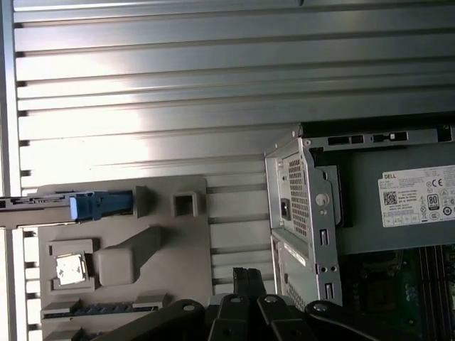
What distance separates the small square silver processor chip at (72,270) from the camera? 13.5 inches
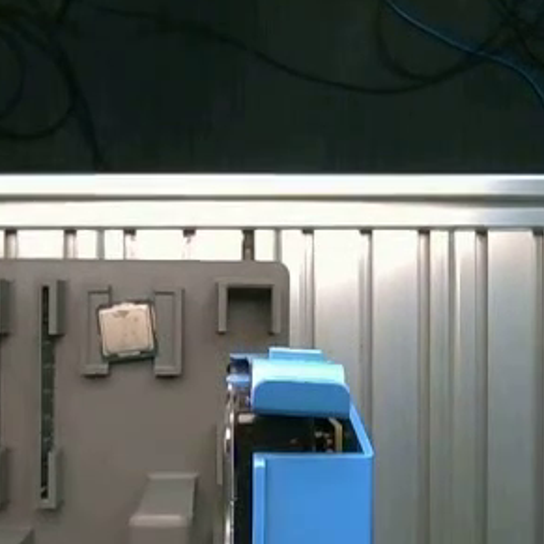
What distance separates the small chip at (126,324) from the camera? 18.8 inches
